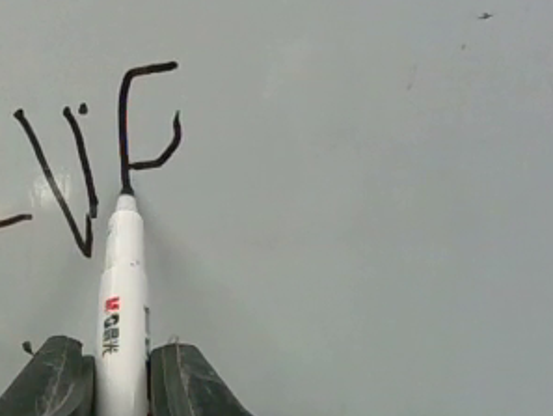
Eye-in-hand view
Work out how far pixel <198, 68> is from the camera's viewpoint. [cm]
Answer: 17.9 cm.
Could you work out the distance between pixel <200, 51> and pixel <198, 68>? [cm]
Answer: 0.4 cm.
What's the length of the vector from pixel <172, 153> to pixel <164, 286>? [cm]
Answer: 3.3 cm.
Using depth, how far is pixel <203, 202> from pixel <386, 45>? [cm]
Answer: 5.3 cm.
